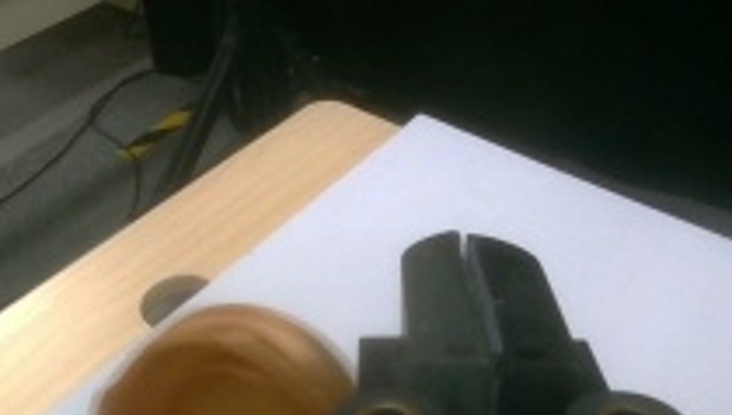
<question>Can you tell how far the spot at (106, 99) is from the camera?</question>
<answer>Approximately 6.1 feet</answer>
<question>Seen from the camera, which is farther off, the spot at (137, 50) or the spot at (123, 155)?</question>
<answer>The spot at (137, 50)</answer>
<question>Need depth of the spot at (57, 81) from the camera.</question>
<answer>Approximately 6.3 feet</answer>
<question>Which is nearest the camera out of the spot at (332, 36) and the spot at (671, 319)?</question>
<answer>The spot at (671, 319)</answer>
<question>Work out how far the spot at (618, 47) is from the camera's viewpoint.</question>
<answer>Approximately 3.0 feet</answer>
